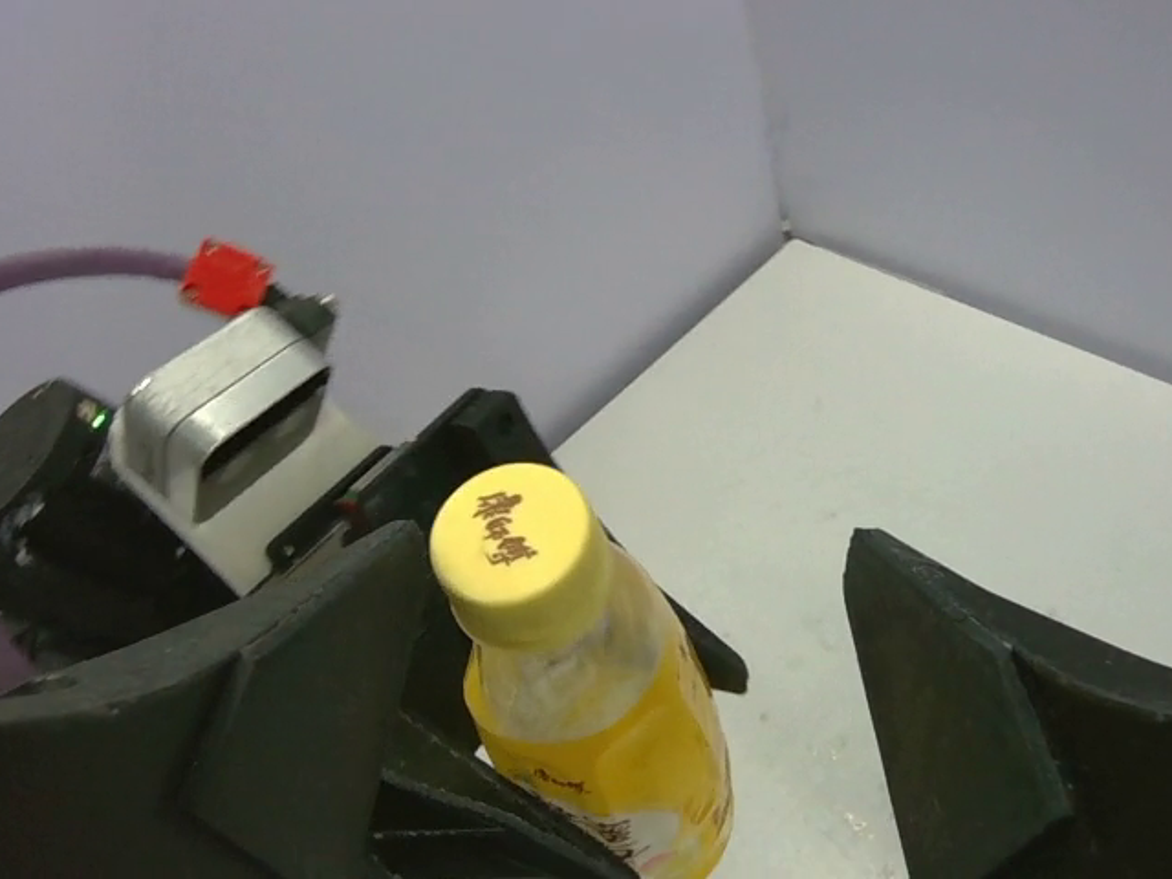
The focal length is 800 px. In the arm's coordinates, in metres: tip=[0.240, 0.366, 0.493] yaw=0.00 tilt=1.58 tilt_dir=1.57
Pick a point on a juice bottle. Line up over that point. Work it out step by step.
Juice bottle: pixel (586, 685)
Spot straight below the gripper: (696, 652)
Offset right in the image ≈ -0.018 m
Offset up in the image ≈ -0.015 m
Image right, in the arm's axes = (cos(yaw), sin(yaw)) = (cos(0.00), sin(0.00)) = (1.000, 0.000)
Image up, in the arm's axes = (-sin(yaw), cos(yaw)) = (0.000, 1.000)
Move = offset right * image right + offset up * image up = -0.018 * (1.000, 0.000) + (-0.015) * (0.000, 1.000) = (-0.018, -0.015) m
New position = tip + move = (0.240, 0.366) + (-0.018, -0.015) = (0.222, 0.351) m
Length of the move = sqrt((-0.018)^2 + (-0.015)^2) = 0.023 m
Lined up before moving (within 0.02 m)? 0.023 >= 0.02, so no
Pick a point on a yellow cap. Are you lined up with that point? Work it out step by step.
Yellow cap: pixel (515, 544)
Spot straight below the gripper: (696, 652)
Offset right in the image ≈ -0.019 m
Offset up in the image ≈ -0.004 m
Image right, in the arm's axes = (cos(yaw), sin(yaw)) = (cos(0.00), sin(0.00)) = (1.000, 0.000)
Image up, in the arm's axes = (-sin(yaw), cos(yaw)) = (0.000, 1.000)
Move = offset right * image right + offset up * image up = -0.019 * (1.000, 0.000) + (-0.004) * (0.000, 1.000) = (-0.019, -0.004) m
New position = tip + move = (0.240, 0.366) + (-0.019, -0.004) = (0.221, 0.362) m
Length of the move = sqrt((-0.019)^2 + (-0.004)^2) = 0.019 m
Lined up (within 0.02 m)? 0.019 < 0.02, so yes
